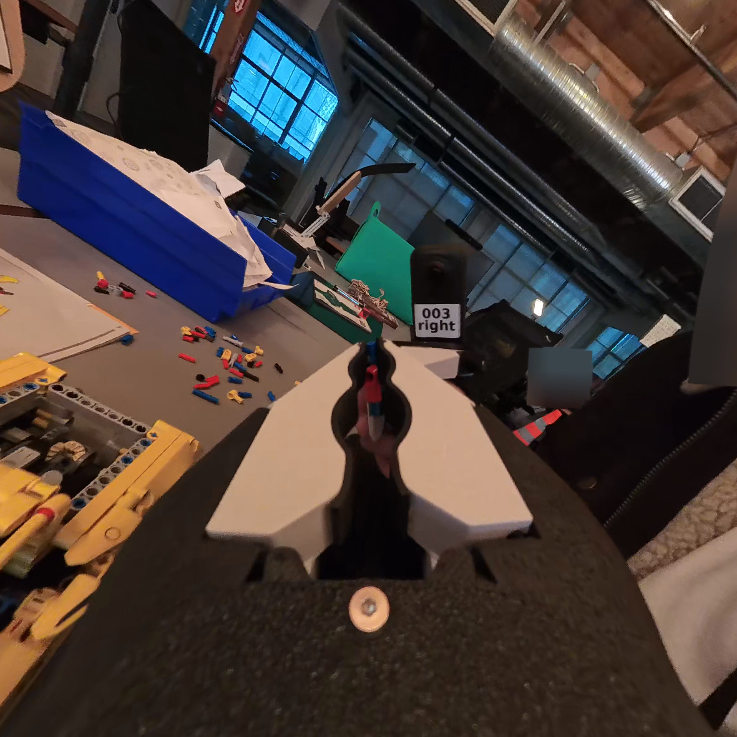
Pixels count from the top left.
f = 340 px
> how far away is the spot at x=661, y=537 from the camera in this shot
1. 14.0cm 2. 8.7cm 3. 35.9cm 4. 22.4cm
4
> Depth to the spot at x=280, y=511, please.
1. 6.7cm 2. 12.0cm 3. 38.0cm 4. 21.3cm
1
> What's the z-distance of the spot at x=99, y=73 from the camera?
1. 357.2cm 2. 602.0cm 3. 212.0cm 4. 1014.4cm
1
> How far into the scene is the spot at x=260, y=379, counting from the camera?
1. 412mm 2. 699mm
1
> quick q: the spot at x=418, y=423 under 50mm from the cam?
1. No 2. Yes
1
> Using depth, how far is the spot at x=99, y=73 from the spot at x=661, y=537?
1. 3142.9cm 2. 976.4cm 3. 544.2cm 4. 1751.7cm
3
